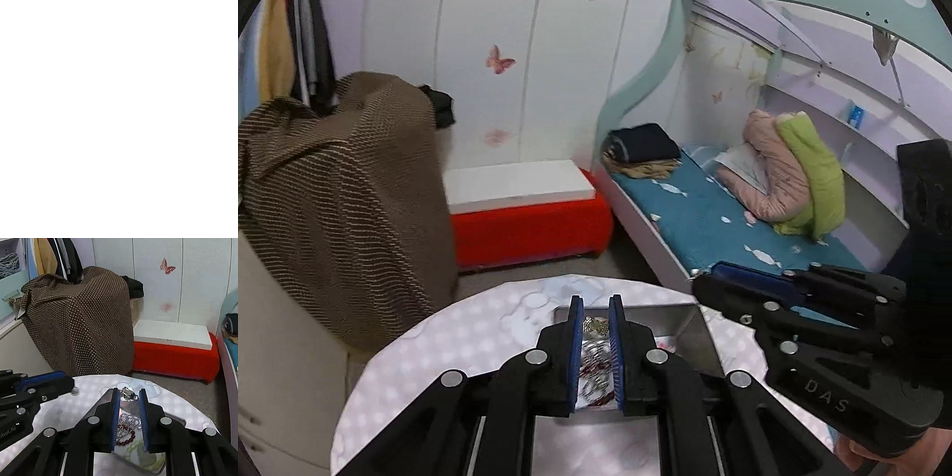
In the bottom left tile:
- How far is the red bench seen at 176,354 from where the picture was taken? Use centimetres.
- about 101.1 cm
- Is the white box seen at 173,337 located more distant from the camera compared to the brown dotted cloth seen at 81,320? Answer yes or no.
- yes
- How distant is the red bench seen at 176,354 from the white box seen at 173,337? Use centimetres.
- about 12.5 cm
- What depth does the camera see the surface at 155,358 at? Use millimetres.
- about 1102 mm
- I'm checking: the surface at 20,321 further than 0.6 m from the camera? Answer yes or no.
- yes
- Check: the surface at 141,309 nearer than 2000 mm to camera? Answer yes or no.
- yes
